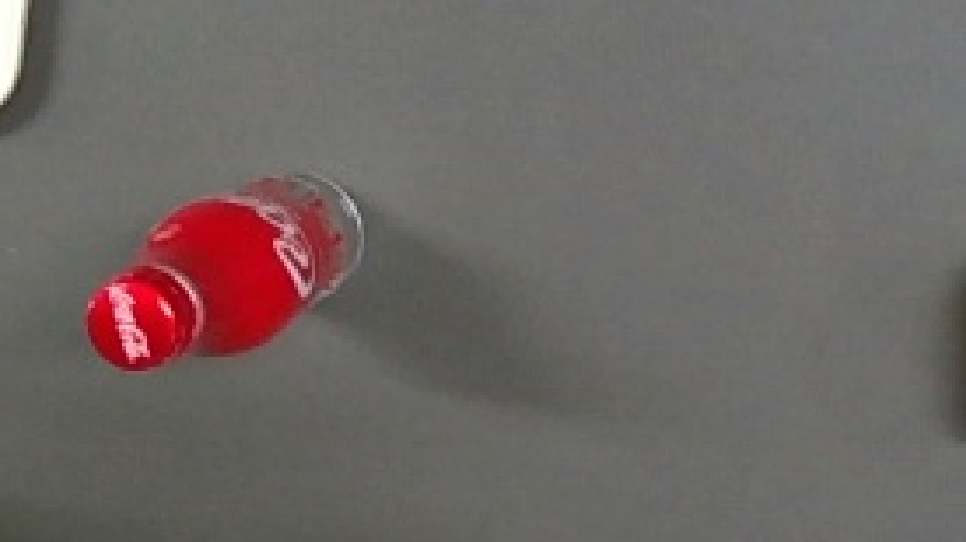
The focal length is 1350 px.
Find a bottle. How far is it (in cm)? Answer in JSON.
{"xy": [236, 264], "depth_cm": 41.7}
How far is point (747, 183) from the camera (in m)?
0.534
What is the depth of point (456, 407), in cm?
56.1
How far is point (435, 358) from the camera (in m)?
0.555
